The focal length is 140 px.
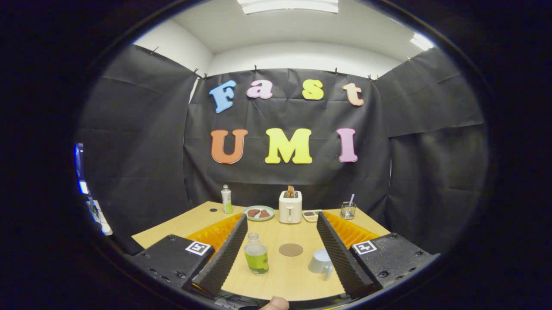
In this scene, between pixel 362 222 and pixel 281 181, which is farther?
pixel 281 181

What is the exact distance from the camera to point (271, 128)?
1.06 metres

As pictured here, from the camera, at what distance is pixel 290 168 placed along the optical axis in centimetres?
101.0

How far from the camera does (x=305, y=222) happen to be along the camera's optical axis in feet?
2.34

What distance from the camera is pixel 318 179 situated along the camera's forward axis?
983 millimetres

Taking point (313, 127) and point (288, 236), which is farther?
point (313, 127)

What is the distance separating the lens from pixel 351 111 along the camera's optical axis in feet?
3.32

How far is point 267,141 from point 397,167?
3.603ft

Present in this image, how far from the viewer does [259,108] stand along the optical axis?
42.88 inches

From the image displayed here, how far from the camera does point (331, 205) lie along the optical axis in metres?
0.96

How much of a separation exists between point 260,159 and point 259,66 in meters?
1.15

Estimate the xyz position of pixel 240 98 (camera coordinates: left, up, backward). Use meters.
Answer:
(0.354, 0.611, -1.111)

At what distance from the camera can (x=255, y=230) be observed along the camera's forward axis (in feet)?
1.95

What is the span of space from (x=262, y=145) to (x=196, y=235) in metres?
0.99

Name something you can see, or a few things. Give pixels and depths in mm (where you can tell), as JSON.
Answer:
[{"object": "clear glass", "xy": [348, 209]}, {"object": "wooden bench", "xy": [297, 281]}, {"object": "white toaster", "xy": [290, 207], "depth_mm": 684}, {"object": "bottle", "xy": [256, 253], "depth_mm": 257}, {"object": "round brown coaster", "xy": [290, 250], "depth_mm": 425}, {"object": "pale green plate", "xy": [258, 213], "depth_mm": 785}]

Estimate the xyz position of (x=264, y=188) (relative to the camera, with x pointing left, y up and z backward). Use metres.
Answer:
(0.115, -0.262, -1.000)

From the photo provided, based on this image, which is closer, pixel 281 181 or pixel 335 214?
pixel 335 214

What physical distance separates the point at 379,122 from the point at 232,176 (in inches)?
53.22
